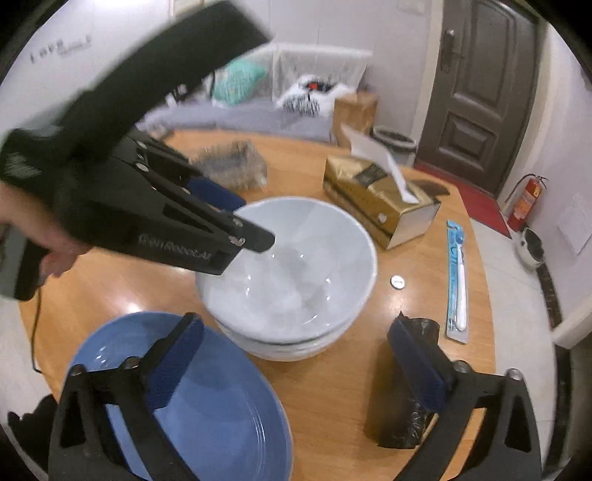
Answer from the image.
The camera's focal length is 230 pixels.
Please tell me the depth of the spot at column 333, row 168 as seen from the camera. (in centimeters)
32 centimeters.

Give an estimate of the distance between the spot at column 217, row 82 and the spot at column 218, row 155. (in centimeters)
159 centimeters.

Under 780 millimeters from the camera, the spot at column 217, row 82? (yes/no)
No.

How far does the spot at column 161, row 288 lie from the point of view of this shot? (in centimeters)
23 centimeters.

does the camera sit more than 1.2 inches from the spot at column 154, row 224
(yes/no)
Yes.

